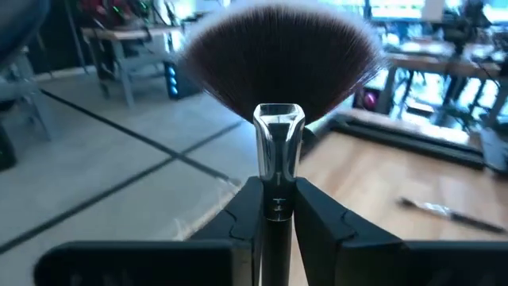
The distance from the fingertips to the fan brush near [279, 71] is 4.8 centimeters.
